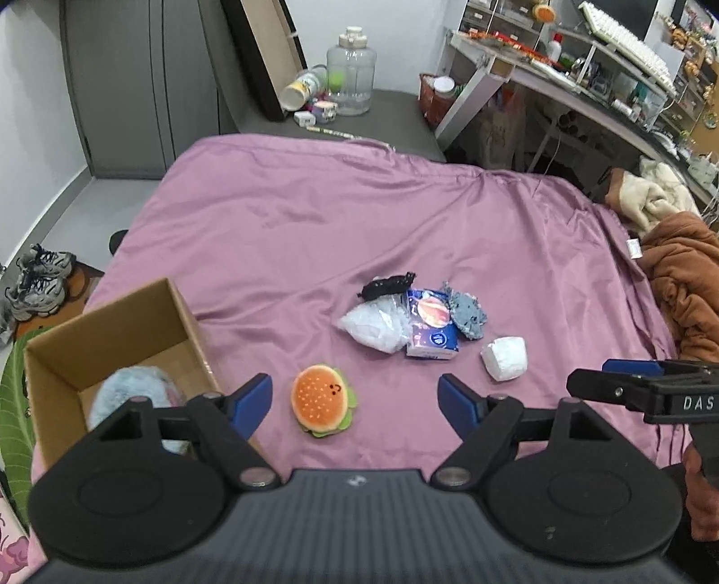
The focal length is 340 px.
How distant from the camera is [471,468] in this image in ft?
0.20

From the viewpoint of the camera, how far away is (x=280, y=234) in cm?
41.2

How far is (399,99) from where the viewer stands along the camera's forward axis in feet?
2.82

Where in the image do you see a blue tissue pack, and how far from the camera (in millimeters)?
[432, 330], 330 millimeters

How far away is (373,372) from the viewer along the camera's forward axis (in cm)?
32.5

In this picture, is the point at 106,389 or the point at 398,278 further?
the point at 398,278

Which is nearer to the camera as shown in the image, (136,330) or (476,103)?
(136,330)

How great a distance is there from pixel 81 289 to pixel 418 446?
43.42 inches

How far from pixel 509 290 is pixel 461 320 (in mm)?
117

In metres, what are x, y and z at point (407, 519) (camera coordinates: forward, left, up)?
(0.048, -0.009, -0.038)

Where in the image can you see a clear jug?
[351,77]

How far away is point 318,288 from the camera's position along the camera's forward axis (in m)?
0.36

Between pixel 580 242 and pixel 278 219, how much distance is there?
0.52 m

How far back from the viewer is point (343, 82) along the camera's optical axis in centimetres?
70.2

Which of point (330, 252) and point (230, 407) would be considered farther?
point (330, 252)

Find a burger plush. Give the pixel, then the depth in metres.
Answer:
(321, 401), 0.268 metres

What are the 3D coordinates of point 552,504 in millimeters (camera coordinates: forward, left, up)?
(46, -36, -38)

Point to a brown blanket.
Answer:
(688,288)

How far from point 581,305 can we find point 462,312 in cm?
24.1

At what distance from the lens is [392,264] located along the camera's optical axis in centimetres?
40.2

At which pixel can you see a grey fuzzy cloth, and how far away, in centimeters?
[468, 312], 35.3 centimeters

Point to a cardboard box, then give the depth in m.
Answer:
(113, 333), 0.236 m

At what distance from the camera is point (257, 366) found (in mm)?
312
